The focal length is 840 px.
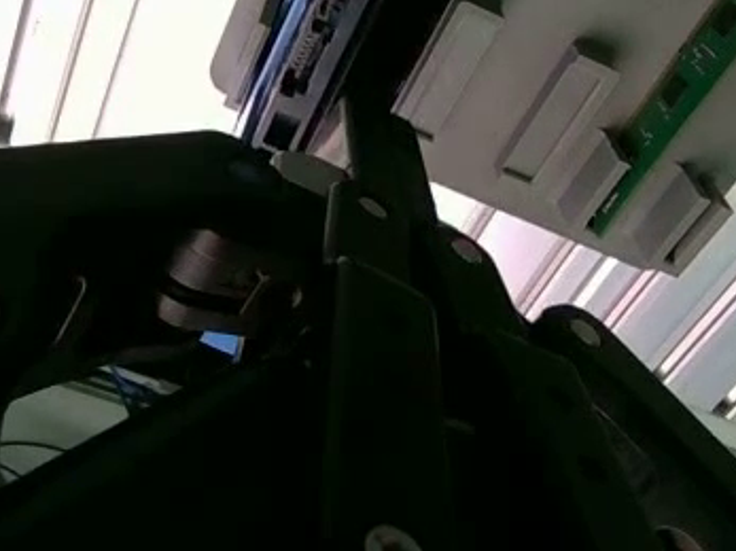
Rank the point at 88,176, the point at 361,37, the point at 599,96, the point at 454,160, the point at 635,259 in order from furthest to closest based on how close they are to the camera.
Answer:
the point at 635,259
the point at 454,160
the point at 599,96
the point at 361,37
the point at 88,176

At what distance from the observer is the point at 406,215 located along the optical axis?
0.130m

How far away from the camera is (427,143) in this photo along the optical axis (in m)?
0.328

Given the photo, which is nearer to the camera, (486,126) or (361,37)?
(361,37)

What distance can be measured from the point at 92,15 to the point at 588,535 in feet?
0.945

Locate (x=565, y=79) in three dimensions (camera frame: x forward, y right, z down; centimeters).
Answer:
(30.6, 7.1, -7.1)

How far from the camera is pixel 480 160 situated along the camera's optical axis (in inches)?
13.10

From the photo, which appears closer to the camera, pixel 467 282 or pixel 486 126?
pixel 467 282

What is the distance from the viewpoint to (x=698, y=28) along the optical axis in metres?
0.301

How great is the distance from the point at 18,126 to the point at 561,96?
21.8cm

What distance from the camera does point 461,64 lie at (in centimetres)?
30.2

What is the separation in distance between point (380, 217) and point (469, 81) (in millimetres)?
204

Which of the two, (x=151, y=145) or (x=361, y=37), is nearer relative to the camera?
(x=151, y=145)

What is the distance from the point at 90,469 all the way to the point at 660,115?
280 millimetres

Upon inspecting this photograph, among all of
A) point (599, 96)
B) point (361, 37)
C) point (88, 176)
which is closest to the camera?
point (88, 176)

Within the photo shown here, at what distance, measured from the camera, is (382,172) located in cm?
14.0

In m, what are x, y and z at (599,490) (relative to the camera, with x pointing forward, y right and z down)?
(0.086, 0.022, 0.021)

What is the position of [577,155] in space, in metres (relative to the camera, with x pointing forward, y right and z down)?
(0.328, 0.081, -0.047)

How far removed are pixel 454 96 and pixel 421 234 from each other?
0.633 feet

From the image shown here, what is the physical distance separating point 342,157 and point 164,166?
53 millimetres

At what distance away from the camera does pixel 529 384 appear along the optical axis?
97mm

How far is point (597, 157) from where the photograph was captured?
323 millimetres

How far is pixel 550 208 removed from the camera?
34.5 centimetres
